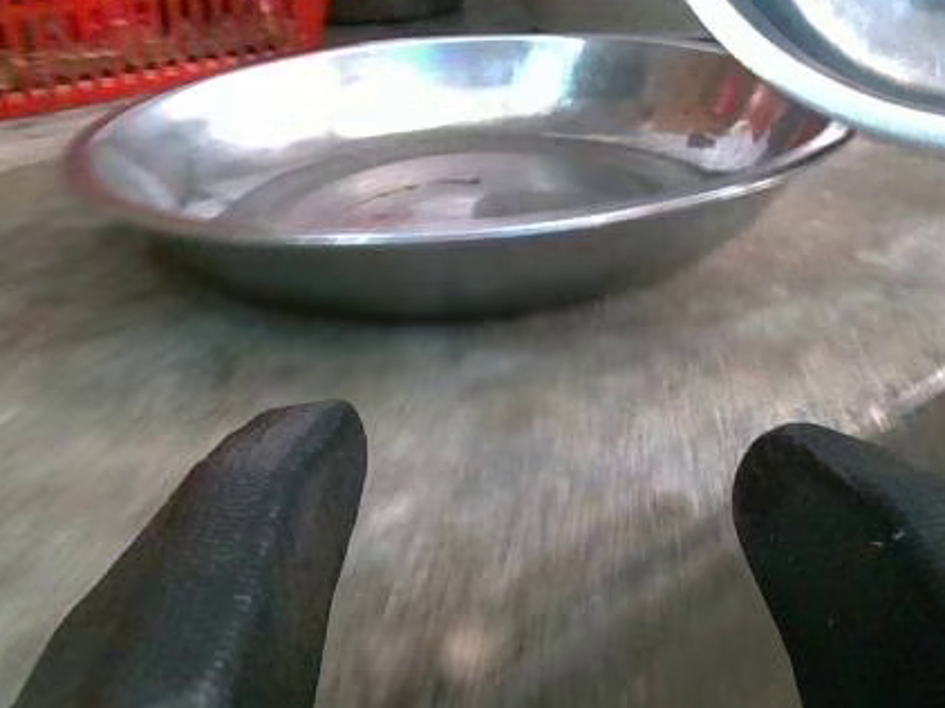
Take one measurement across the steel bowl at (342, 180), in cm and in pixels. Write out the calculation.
Actual span ≈ 14.4 cm
Edge pixels: (77, 189), (798, 166)
Span in pixels = √((798 − 77)² + (189 − 166)²) = 721 px
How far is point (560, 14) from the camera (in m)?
0.441
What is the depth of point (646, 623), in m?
0.130
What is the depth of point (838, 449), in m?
0.090
